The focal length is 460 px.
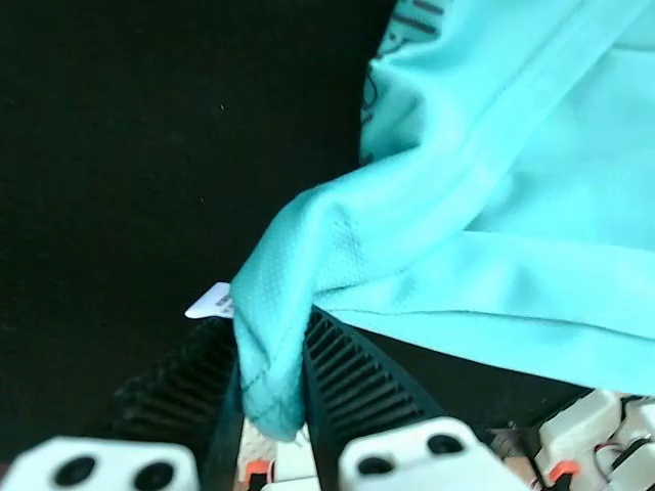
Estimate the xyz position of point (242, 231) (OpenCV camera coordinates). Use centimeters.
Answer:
(-3.4, -0.3, 21.1)

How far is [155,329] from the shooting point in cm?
24.0

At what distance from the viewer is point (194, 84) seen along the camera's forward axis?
0.581ft

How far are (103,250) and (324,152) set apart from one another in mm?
112

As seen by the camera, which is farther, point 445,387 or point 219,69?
point 445,387

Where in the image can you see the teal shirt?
(491, 205)

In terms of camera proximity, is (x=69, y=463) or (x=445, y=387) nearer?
(x=69, y=463)

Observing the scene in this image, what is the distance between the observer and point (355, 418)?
88mm

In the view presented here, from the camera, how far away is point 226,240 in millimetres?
213

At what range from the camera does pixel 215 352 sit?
10.4 centimetres

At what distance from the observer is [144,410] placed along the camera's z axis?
0.085 m

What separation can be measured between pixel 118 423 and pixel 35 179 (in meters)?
0.155

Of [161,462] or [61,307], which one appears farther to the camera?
[61,307]

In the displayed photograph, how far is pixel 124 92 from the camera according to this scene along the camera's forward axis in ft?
0.586

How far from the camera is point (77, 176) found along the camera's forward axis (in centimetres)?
19.7

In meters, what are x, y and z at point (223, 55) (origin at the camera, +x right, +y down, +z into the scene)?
(-0.034, -0.067, 0.172)

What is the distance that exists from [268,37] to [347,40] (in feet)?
0.094

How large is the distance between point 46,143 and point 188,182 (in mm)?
58
